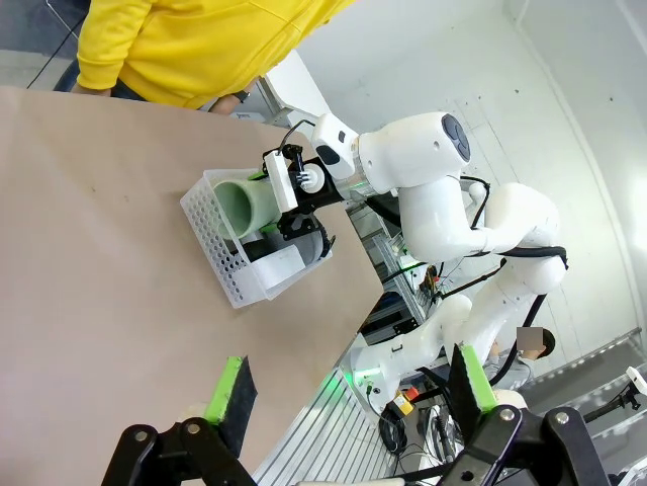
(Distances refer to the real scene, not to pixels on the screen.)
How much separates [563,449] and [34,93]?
1.949 ft

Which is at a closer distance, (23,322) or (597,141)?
(23,322)

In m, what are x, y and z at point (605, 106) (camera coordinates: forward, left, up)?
(1.918, -2.003, 1.006)

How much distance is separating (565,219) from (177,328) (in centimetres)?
295.7

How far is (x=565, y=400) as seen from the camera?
7.583ft

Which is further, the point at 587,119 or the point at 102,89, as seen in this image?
the point at 587,119

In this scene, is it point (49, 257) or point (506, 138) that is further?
point (506, 138)

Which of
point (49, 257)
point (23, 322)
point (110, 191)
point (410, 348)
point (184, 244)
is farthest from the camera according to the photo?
point (410, 348)

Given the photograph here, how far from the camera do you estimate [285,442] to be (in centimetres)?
69.3

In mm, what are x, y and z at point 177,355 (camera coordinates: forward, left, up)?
(424, 183, -135)

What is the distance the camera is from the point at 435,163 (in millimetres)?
411

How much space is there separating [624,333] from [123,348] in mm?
3615

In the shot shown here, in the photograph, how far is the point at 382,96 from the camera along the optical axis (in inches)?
111.51

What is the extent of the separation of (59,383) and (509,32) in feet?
10.62

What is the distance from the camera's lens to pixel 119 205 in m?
0.44

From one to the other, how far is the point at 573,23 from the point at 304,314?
2.54 metres

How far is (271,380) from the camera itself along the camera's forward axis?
1.810 ft

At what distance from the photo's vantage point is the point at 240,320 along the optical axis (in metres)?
0.56

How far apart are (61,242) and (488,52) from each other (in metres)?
3.04

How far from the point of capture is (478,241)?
1.683 ft

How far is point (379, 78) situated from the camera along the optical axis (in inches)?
109.93

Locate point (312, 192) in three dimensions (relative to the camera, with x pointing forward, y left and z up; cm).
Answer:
(48.4, 1.4, 7.4)

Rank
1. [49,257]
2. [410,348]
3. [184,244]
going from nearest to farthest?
[49,257] → [184,244] → [410,348]
